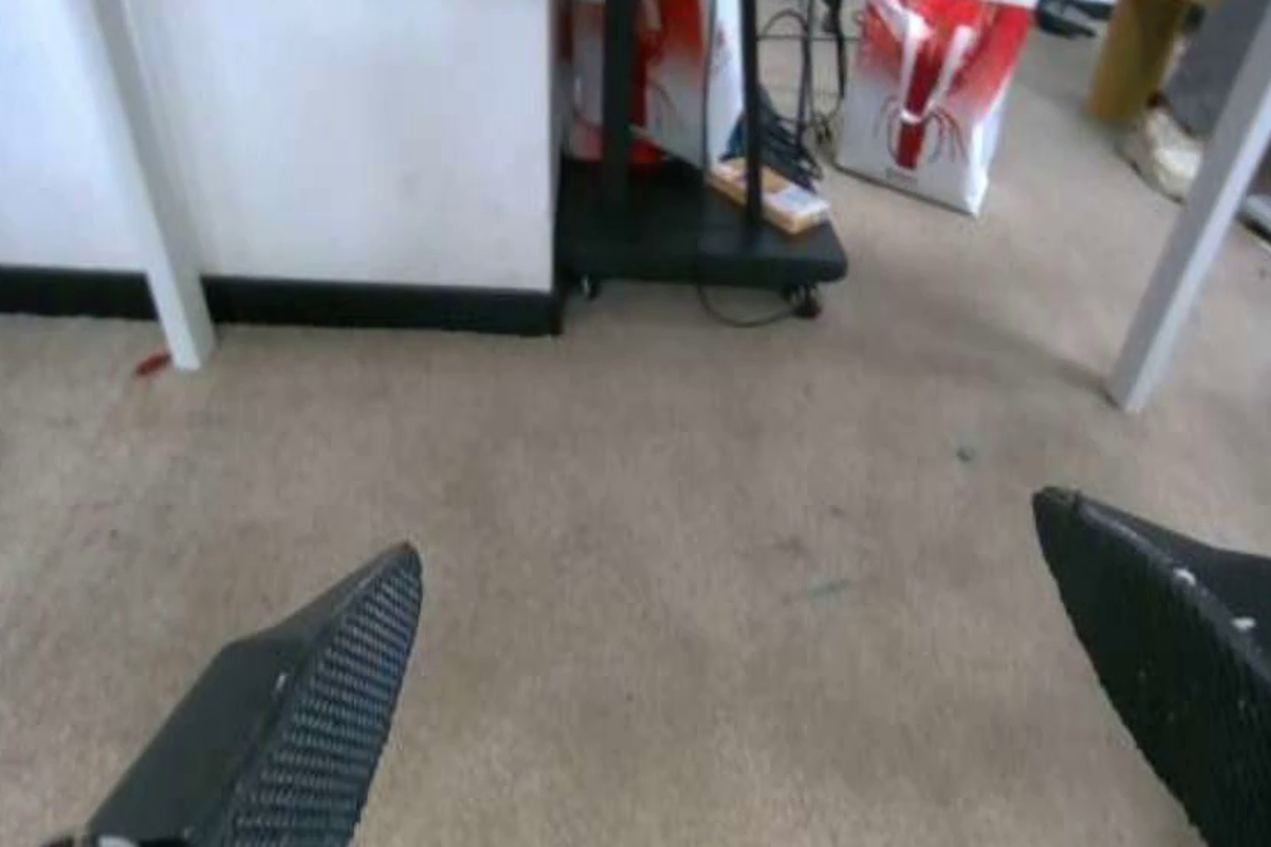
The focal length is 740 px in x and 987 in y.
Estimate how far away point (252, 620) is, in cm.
63.8
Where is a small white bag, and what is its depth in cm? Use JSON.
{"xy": [934, 78], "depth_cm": 132.2}
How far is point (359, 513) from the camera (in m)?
0.733
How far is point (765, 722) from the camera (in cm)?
62.1
